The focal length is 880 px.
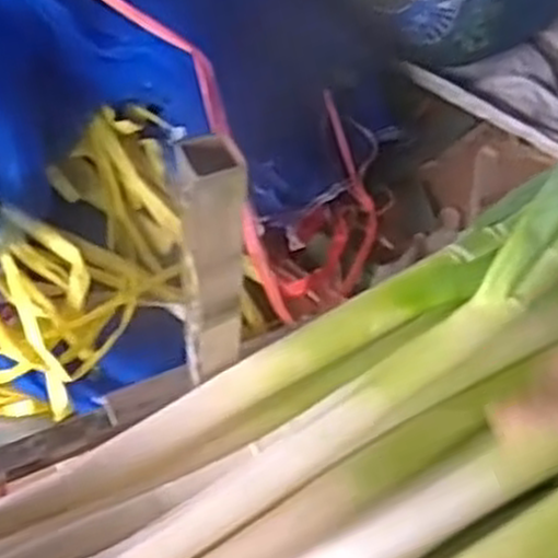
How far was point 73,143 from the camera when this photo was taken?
86.1cm

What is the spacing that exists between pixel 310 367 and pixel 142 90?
397mm

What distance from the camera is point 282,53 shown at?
0.916m

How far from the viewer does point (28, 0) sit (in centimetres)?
83.0

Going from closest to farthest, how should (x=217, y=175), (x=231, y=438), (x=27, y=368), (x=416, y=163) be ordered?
(x=217, y=175), (x=231, y=438), (x=27, y=368), (x=416, y=163)

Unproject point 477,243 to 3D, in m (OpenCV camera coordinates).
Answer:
(0.125, -0.022, 0.546)

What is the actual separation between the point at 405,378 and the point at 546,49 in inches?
31.23

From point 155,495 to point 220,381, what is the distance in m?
0.079

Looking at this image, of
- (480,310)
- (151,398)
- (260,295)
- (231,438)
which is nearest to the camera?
(480,310)

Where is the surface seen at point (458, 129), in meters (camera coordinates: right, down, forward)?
(0.217, -0.180, 1.051)

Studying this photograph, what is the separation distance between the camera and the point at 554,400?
41.6 centimetres

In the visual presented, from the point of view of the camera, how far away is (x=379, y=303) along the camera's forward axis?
532 millimetres

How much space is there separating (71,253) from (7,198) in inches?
2.85

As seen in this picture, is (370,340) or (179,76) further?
(179,76)

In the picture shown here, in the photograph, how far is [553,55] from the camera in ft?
3.645

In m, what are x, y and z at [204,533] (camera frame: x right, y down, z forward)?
(-0.038, 0.129, 0.444)

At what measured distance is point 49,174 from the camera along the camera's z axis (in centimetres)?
83.6

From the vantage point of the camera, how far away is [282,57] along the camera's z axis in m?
0.917

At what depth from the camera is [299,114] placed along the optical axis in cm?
92.8

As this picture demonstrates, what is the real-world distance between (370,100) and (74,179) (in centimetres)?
32.9

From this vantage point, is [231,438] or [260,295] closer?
[231,438]

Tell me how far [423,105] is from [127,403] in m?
0.601
